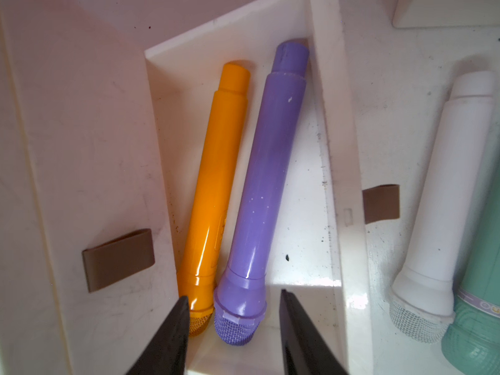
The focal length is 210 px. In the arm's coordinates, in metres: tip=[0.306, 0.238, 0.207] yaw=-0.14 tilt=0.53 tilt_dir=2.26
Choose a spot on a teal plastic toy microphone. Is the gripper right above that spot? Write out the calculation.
Teal plastic toy microphone: at (480, 340)
Where the gripper would land: (295, 212)
Gap right in the image ~ 0.166 m
Gap up in the image ~ -0.084 m
Image right, in the arm's axes = (cos(yaw), sin(yaw)) = (cos(-0.14), sin(-0.14)) = (0.990, -0.140)
Image up, in the arm's axes = (-sin(yaw), cos(yaw)) = (0.140, 0.990)
Move = gap right * image right + gap up * image up = 0.166 * (0.990, -0.140) + (-0.084) * (0.140, 0.990) = (0.153, -0.106) m
Target = tip + move = (0.306, 0.238) + (0.153, -0.106) = (0.459, 0.132) m
Distance to move = sqrt(0.153**2 + (-0.106)**2) = 0.186 m
Lined up (within 0.02 m)? 0.186 >= 0.02, so no
